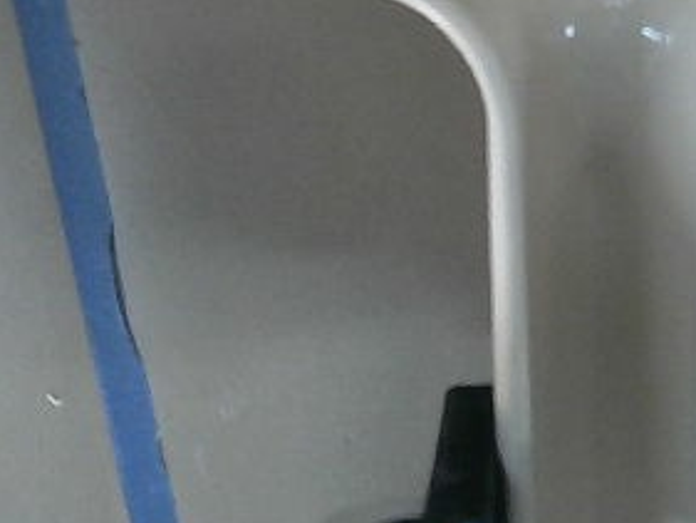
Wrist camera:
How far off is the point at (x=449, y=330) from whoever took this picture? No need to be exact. 9 in
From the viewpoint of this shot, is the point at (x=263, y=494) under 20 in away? yes
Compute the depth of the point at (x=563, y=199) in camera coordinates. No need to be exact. 6 in
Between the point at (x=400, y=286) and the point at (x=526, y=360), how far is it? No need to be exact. 3 in
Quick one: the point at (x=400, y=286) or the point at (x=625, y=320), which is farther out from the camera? the point at (x=400, y=286)
